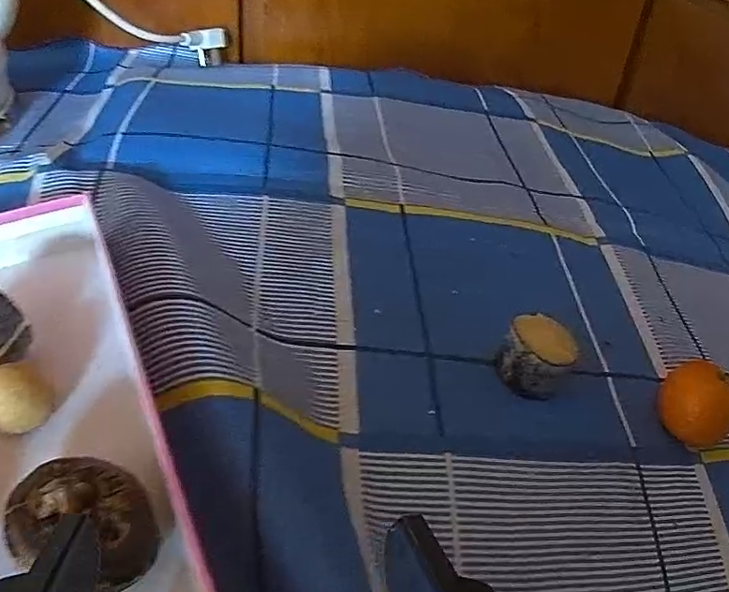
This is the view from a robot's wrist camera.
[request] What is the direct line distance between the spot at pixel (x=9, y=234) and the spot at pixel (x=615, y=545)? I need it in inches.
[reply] Approximately 11.7 in
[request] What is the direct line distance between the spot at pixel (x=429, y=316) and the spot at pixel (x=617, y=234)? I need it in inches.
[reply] Approximately 6.9 in
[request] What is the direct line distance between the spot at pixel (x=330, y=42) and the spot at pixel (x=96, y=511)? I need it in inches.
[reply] Approximately 18.1 in
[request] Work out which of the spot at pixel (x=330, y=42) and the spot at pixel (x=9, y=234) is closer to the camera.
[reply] The spot at pixel (x=9, y=234)
